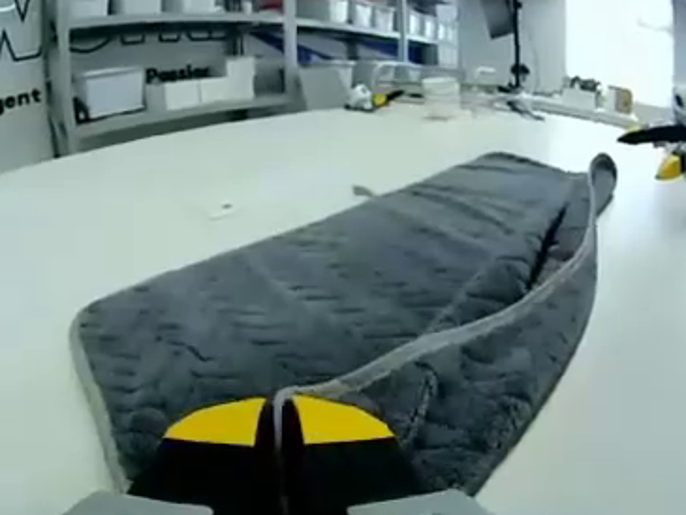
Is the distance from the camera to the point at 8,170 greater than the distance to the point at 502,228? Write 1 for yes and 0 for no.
1

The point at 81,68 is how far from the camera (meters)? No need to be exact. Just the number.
1.90

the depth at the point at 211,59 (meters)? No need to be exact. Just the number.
2.65

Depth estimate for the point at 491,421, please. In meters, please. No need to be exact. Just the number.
0.16

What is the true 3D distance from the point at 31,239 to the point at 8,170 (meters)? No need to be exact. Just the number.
2.20

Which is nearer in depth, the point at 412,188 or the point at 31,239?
point at 31,239

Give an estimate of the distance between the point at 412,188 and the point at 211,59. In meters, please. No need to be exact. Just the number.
2.79

